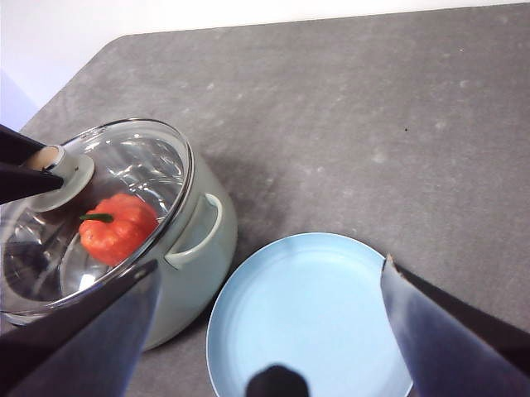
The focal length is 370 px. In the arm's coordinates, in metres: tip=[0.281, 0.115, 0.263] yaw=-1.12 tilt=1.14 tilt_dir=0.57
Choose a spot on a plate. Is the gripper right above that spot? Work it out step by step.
Plate: pixel (301, 308)
Where the gripper would land: below the picture
Gap right in the picture ≈ -0.029 m
Gap up in the picture ≈ 0.106 m
Picture right, in the arm's axes = (cos(yaw), sin(yaw)) = (cos(-1.12), sin(-1.12)) = (0.436, -0.900)
Picture up, in the arm's axes = (-sin(yaw), cos(yaw)) = (0.900, 0.436)
Move = gap right × picture right + gap up × picture up = -0.029 × (0.436, -0.900) + 0.106 × (0.900, 0.436) = (0.083, 0.072) m
Target = tip + move = (0.281, 0.115) + (0.083, 0.072) = (0.364, 0.187) m
Distance to move = √(0.083² + 0.072²) = 0.110 m
Lined up (within 0.02 m)? 0.110 ≥ 0.02, so no
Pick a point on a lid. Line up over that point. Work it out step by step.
Lid: pixel (142, 159)
Where the gripper would land: below the picture
Gap right in the picture ≈ -0.201 m
Gap up in the picture ≈ 0.278 m
Picture right, in the arm's axes = (cos(yaw), sin(yaw)) = (cos(-1.12), sin(-1.12)) = (0.436, -0.900)
Picture up, in the arm's axes = (-sin(yaw), cos(yaw)) = (0.900, 0.436)
Move = gap right × picture right + gap up × picture up = -0.201 × (0.436, -0.900) + 0.278 × (0.900, 0.436) = (0.163, 0.302) m
Target = tip + move = (0.281, 0.115) + (0.163, 0.302) = (0.444, 0.417) m
Distance to move = √(0.163² + 0.302²) = 0.343 m
Lined up already (within 0.02 m)? 0.343 ≥ 0.02, so no
